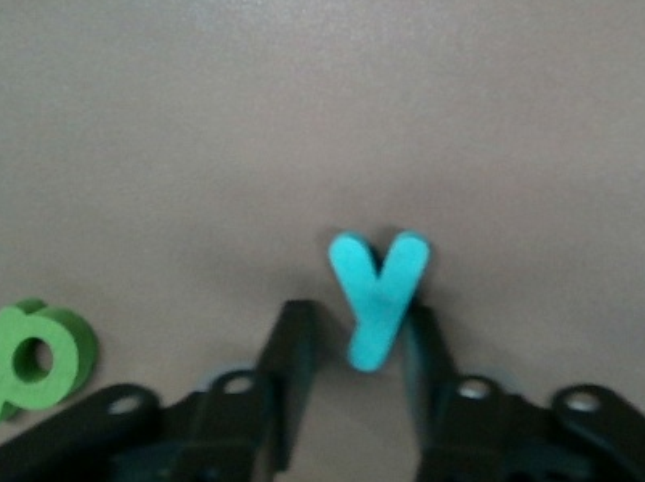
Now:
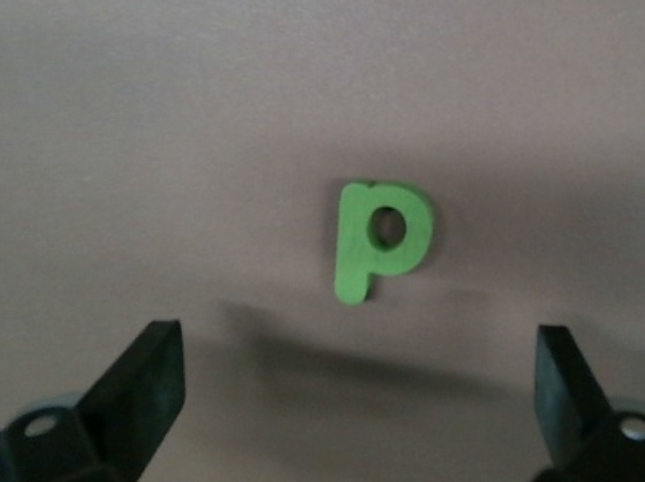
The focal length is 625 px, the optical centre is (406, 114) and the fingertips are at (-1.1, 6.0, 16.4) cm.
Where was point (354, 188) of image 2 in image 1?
[11, 313]
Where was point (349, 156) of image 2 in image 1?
[23, 274]
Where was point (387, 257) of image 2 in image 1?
[27, 389]
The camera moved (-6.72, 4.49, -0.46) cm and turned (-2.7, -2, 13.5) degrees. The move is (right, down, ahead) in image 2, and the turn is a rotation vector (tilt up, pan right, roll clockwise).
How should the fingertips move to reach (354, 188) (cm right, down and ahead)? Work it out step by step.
In image 1: (11, 313)
Lens distortion: small
With the camera's turn undone = (11, 313) rotated by (2.7, 2, -13.5) degrees = (98, 358)
Parallax in x = 98 - 354 = -256 px
Pixels from centre = 98 - 406 = -308 px
Depth = (focal length × move right - pixels from centre × move ahead) / parallax = (625 × (-6.72) - (-308) × (-0.46)) / (-256) = (-4200 - 141.68) / (-256) = -4341.68 / (-256) = 17.0 cm
Right of the camera = (x - centre x) × depth / focal length = (354 - 406) × 17.0 / 625 = -1.4 cm
Down from the camera = (y - centre y) × depth / focal length = (188 - 114) × 17.0 / 625 = 2.0 cm
Offset = (right, down, depth) - fingertips = (-1.4, 2.0, 17.0) - (-1.1, 6.0, 16.4) = (-0.3, -4.0, 0.6) cm
Between the fingers? no
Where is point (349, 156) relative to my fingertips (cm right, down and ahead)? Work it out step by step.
In image 1: (23, 274)
Lens distortion: small
With the camera's turn undone = (23, 274) rotated by (2.7, 2, -13.5) degrees = (100, 320)
Parallax in x = 100 - 349 = -249 px
Pixels from centre = 100 - 406 = -306 px
Depth = (focal length × move right - pixels from centre × move ahead) / parallax = (625 × (-6.72) - (-306) × (-0.46)) / (-249) = (-4200 - 140.76) / (-249) = -4340.76 / (-249) = 17.4 cm
Right of the camera = (x - centre x) × depth / focal length = (349 - 406) × 17.4 / 625 = -1.6 cm
Down from the camera = (y - centre y) × depth / focal length = (156 - 114) × 17.4 / 625 = 1.2 cm
Offset = (right, down, depth) - fingertips = (-1.6, 1.2, 17.4) - (-1.1, 6.0, 16.4) = (-0.5, -4.8, 1.0) cm
Between the fingers? no
